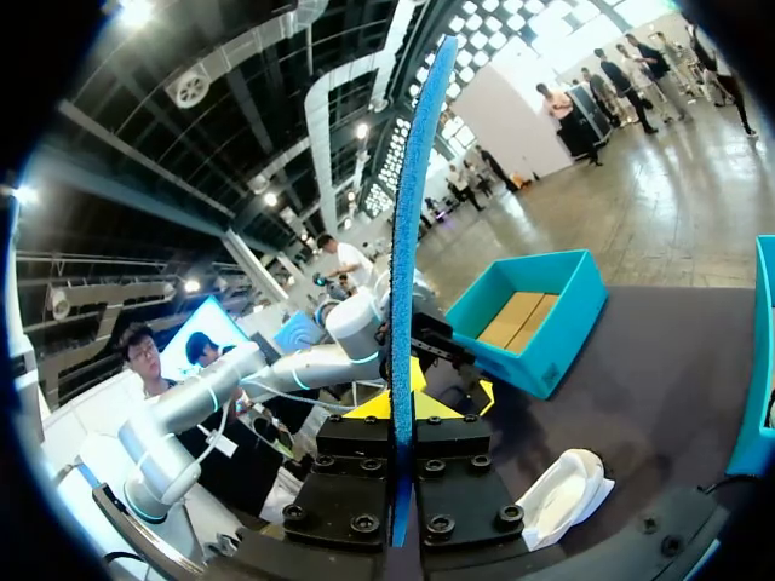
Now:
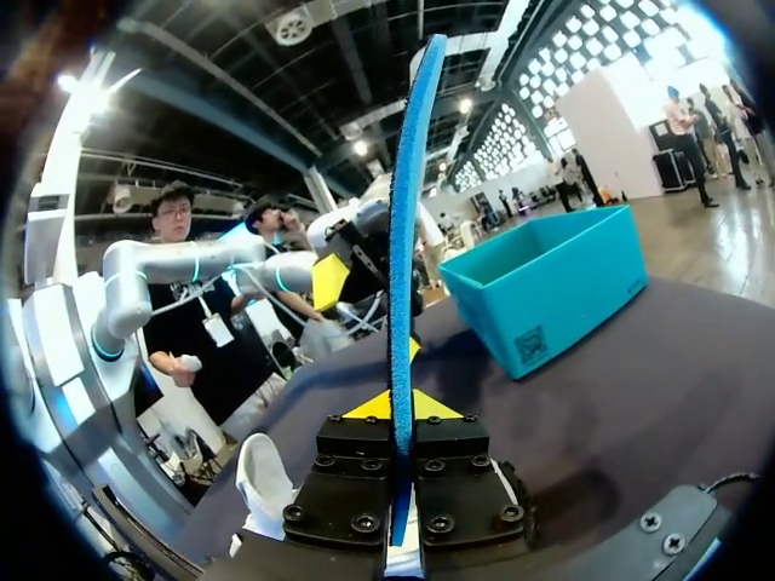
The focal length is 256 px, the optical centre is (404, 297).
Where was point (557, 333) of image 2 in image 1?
[562, 361]
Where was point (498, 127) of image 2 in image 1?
[396, 143]
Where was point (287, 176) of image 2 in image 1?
[207, 244]
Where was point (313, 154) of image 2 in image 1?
[226, 216]
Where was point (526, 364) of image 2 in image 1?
[550, 388]
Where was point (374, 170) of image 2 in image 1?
[288, 217]
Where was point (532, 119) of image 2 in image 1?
hidden
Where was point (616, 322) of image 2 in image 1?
[595, 335]
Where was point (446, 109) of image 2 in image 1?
[344, 139]
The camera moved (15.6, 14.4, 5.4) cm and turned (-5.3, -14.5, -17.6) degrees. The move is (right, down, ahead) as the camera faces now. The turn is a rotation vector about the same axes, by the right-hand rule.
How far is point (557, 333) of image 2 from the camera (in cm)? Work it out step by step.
Same point in image 1: (562, 361)
Lens distortion: too large to triangulate
Estimated depth ≈ 29.4 cm
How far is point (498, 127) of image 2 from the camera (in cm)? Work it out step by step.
Same point in image 1: (396, 143)
Lens distortion: too large to triangulate
Estimated depth ≈ 599.2 cm
